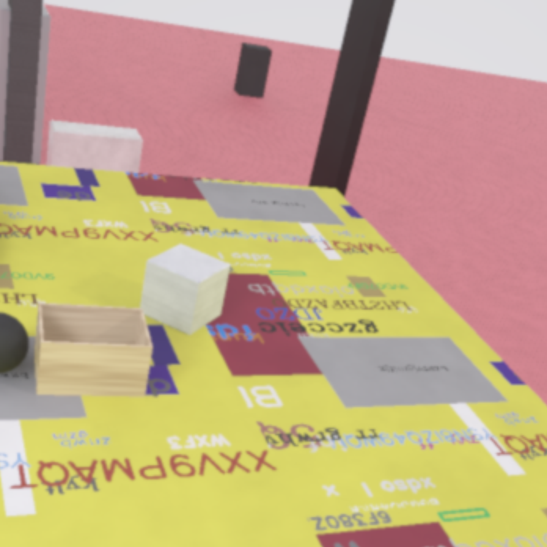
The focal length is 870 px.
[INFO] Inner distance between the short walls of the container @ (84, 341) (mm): 65
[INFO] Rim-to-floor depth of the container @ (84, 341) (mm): 37
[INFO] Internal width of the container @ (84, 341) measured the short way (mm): 47
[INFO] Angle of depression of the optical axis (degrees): 25
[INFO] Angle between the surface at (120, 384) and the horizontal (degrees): 90
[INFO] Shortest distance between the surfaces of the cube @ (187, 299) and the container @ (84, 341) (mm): 54
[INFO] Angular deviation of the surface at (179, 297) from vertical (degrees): 0
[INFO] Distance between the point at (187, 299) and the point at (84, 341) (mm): 87
